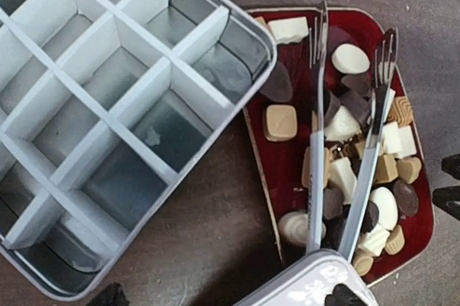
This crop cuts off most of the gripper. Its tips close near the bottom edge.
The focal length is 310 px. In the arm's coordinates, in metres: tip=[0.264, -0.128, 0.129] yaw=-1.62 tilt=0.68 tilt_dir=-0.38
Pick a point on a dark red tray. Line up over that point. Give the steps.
Dark red tray: at (353, 26)
Spot straight below the gripper: (182, 252)
Offset right in the picture: about 0.156 m
Offset up in the picture: about 0.199 m
Picture right, in the arm's axes = (cos(yaw), sin(yaw)) = (cos(-1.62), sin(-1.62)) = (-0.049, -0.999)
Picture up, in the arm's axes = (-sin(yaw), cos(yaw)) = (0.999, -0.049)
Move = offset right * picture right + offset up * picture up = 0.156 * (-0.049, -0.999) + 0.199 * (0.999, -0.049) = (0.191, -0.166) m
Target = tip + move = (0.264, -0.128) + (0.191, -0.166) = (0.455, -0.294) m
Distance to move = sqrt(0.191^2 + (-0.166)^2) = 0.253 m
Lined up to begin with (within 0.02 m)? 0.253 >= 0.02, so no
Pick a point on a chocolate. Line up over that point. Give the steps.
Chocolate: at (407, 200)
Spot straight below the gripper: (182, 252)
Offset right in the picture: about 0.195 m
Offset up in the picture: about 0.032 m
Picture right, in the arm's axes = (cos(yaw), sin(yaw)) = (cos(-1.62), sin(-1.62)) = (-0.049, -0.999)
Picture up, in the arm's axes = (-sin(yaw), cos(yaw)) = (0.999, -0.049)
Move = offset right * picture right + offset up * picture up = 0.195 * (-0.049, -0.999) + 0.032 * (0.999, -0.049) = (0.022, -0.196) m
Target = tip + move = (0.264, -0.128) + (0.022, -0.196) = (0.286, -0.324) m
Distance to move = sqrt(0.022^2 + (-0.196)^2) = 0.197 m
Lined up to begin with (within 0.02 m)? 0.197 >= 0.02, so no
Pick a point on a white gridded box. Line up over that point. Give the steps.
White gridded box: at (87, 71)
Spot straight below the gripper: (182, 252)
Offset right in the picture: about -0.069 m
Offset up in the picture: about 0.114 m
Picture right, in the arm's axes = (cos(yaw), sin(yaw)) = (cos(-1.62), sin(-1.62)) = (-0.049, -0.999)
Picture up, in the arm's axes = (-sin(yaw), cos(yaw)) = (0.999, -0.049)
Move = offset right * picture right + offset up * picture up = -0.069 * (-0.049, -0.999) + 0.114 * (0.999, -0.049) = (0.117, 0.063) m
Target = tip + move = (0.264, -0.128) + (0.117, 0.063) = (0.381, -0.065) m
Distance to move = sqrt(0.117^2 + 0.063^2) = 0.133 m
Lined up to begin with (within 0.02 m)? 0.133 >= 0.02, so no
